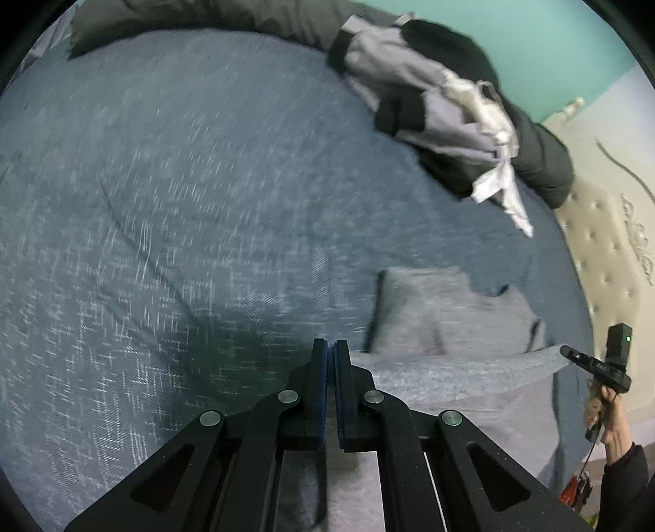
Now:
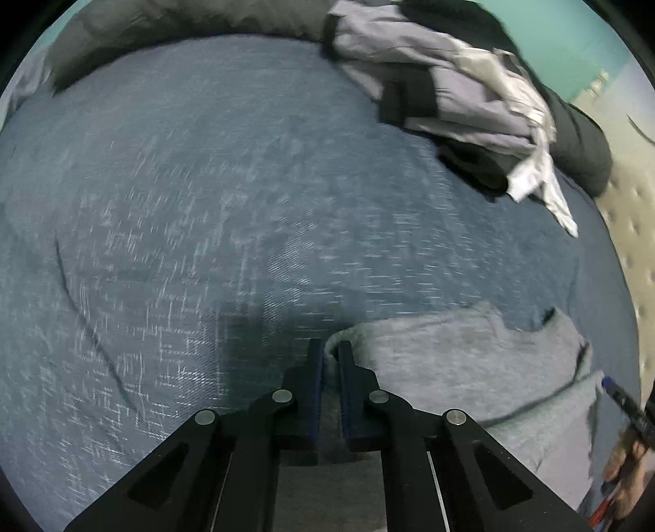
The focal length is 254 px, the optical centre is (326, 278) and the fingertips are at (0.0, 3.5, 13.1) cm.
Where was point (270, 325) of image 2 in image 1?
[318, 262]
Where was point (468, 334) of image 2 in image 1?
[444, 284]
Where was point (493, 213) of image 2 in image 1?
[459, 210]
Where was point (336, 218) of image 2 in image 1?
[354, 197]
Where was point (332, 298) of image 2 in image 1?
[356, 250]
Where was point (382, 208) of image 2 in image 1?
[382, 195]
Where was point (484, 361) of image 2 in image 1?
[457, 306]
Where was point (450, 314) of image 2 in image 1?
[431, 270]
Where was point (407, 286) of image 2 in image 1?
[401, 249]
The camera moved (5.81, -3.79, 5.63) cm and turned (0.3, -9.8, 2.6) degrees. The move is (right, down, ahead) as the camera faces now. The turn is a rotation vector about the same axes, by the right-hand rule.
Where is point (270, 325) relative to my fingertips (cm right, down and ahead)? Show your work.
Same point in image 1: (318, 262)
Lens distortion: small
With the camera's turn undone = (318, 262) rotated by (-0.3, 9.8, -2.6) degrees = (361, 263)
Disparity in x = 361 − 270 = 91 px
Pixels from centre = 361 − 326 = 35 px
Depth = (focal length × move right − pixels from centre × move ahead) ÷ disparity = (254 × 5.81 − 35 × 5.63) ÷ 91 = (1475.74 − 197.05) ÷ 91 = 1278.69 ÷ 91 = 14.1 cm
Right of the camera = (x − centre x) × depth ÷ focal length = (270 − 326) × 14.1 ÷ 254 = -3.1 cm
Down from the camera = (y − centre y) × depth ÷ focal length = (325 − 278) × 14.1 ÷ 254 = 2.6 cm
From the fingertips = (right, down, depth) − fingertips = (-3.1, 2.6, 14.1) − (0.0, 3.5, 13.1) = (-3.1, -0.9, 1.0) cm
Between the fingers? maybe
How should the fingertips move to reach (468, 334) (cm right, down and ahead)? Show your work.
Same point in image 1: (444, 284)
Lens distortion: too large to triangulate
Depth ≈ 15.8 cm
Right of the camera ≈ 10.1 cm
Down from the camera ≈ 3.9 cm
From the fingertips = (right, down, depth) − fingertips = (10.1, 3.9, 15.8) − (0.0, 3.5, 13.1) = (10.1, 0.4, 2.7) cm
Between the fingers? no
